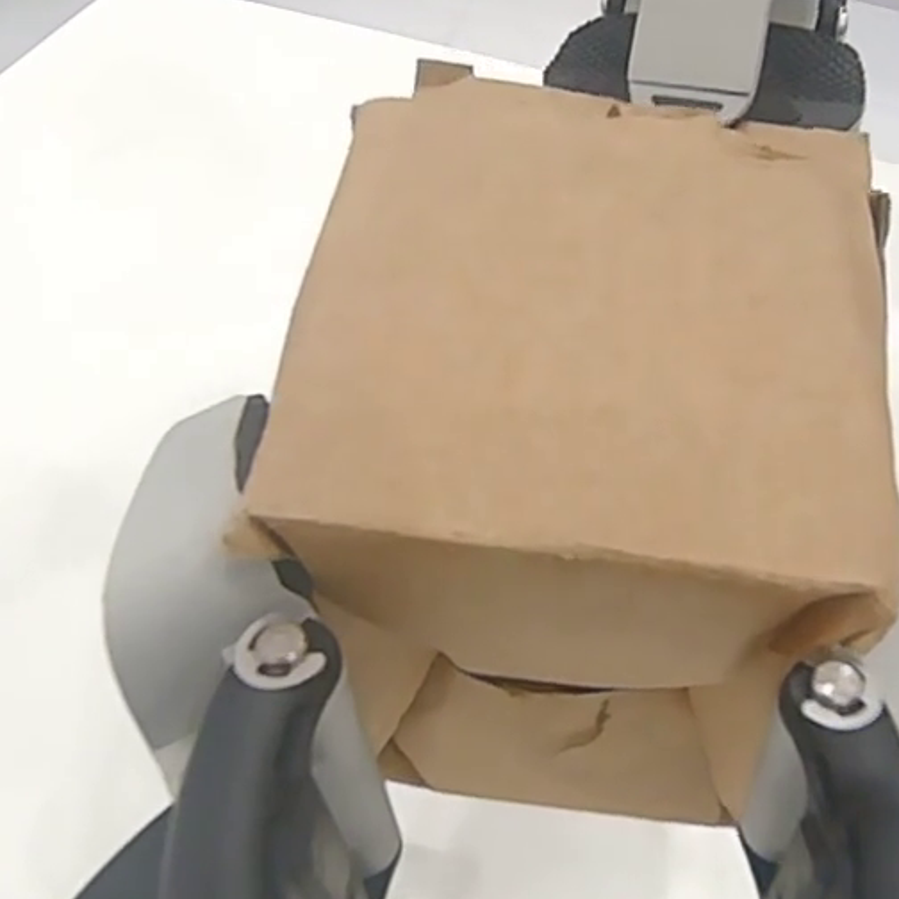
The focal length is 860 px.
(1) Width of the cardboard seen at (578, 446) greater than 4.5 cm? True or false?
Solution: True
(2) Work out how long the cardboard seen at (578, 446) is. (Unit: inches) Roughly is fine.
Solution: Around 4 in, longest side.
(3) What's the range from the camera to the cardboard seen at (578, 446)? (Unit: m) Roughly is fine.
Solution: Somewhere near 0.10 m.
